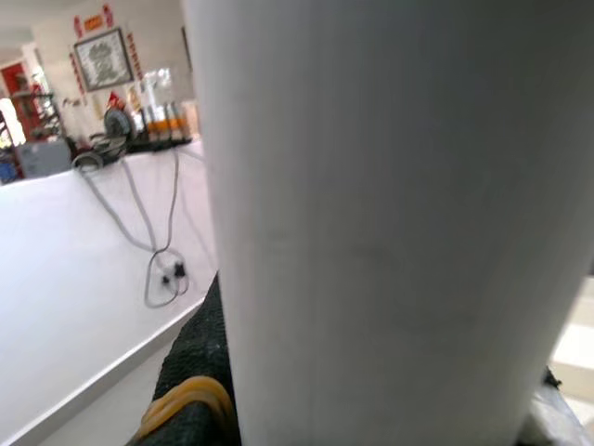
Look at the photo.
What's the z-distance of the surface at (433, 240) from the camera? Around 49 millimetres.
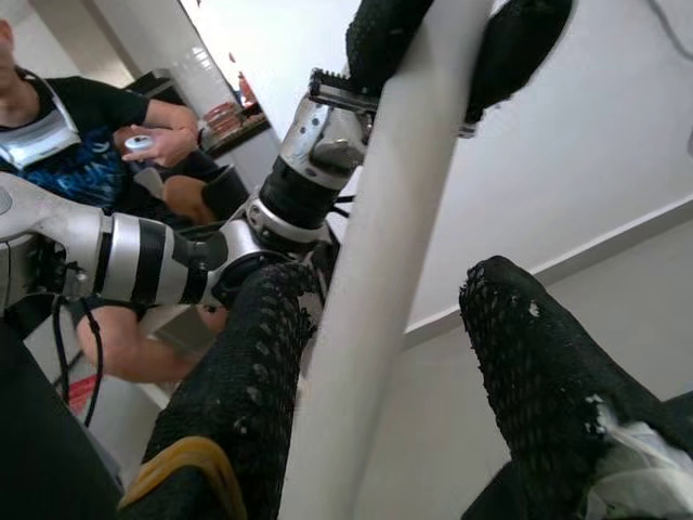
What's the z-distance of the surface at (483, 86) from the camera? Around 144 millimetres.
